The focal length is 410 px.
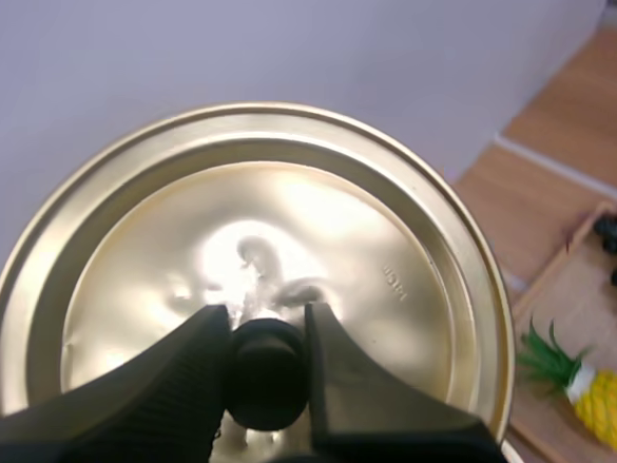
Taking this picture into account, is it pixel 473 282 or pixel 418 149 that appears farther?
pixel 418 149

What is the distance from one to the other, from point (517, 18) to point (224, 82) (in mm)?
355

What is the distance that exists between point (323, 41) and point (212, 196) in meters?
0.137

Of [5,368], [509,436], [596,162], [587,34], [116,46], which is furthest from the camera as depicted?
[587,34]

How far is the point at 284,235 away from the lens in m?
0.156

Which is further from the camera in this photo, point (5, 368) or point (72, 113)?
point (72, 113)

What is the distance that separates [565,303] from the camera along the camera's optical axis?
41.3cm

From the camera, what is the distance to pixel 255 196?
0.157 meters

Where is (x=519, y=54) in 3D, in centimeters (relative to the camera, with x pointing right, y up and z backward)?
(24.0, 20.2, -46.0)

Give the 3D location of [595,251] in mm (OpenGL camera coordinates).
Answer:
(309, -22, -432)

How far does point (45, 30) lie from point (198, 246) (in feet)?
0.302

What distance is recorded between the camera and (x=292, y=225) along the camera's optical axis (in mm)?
157

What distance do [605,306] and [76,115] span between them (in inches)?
18.71

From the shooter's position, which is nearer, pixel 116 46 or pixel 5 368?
pixel 5 368

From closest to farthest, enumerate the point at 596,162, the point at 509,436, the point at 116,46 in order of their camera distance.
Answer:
the point at 116,46
the point at 509,436
the point at 596,162

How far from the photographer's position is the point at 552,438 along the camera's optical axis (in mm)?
359

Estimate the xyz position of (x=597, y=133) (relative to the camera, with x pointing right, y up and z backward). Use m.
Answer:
(0.370, 0.126, -0.514)

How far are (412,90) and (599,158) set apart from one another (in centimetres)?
31.4

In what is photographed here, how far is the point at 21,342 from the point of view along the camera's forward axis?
0.138 metres

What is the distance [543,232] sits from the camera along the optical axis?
0.465m

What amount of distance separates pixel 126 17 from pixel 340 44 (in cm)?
13.2

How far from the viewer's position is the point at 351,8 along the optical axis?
9.53 inches

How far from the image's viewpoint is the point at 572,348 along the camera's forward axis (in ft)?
1.283
